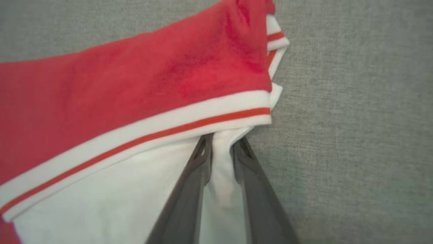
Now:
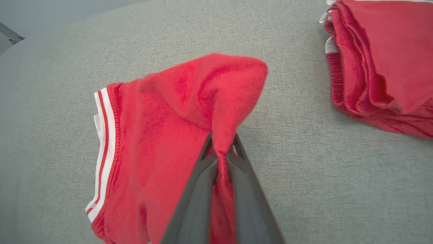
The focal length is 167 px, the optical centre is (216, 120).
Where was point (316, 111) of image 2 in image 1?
out of view
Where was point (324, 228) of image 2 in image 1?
out of view
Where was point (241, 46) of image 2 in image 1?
out of view
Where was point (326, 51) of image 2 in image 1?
out of view
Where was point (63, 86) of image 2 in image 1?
out of view
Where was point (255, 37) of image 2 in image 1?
out of view
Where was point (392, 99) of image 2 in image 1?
out of view
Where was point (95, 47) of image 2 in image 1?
out of view
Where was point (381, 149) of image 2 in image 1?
out of view
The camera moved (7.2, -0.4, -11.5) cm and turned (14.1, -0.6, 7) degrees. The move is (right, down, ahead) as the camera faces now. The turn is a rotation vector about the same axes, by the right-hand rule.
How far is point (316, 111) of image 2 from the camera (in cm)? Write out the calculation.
In image 1: out of view, so can't triangulate
Estimated depth ≈ 18.5 cm
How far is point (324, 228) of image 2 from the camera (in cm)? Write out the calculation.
In image 1: out of view, so can't triangulate
Estimated depth ≈ 15.3 cm
